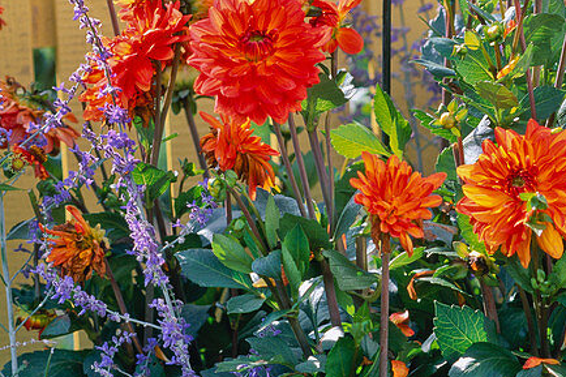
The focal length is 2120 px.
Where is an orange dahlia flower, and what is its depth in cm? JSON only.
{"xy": [524, 191], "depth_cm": 161.7}
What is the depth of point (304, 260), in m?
1.751
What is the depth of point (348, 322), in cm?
175.7
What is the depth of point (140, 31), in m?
1.753
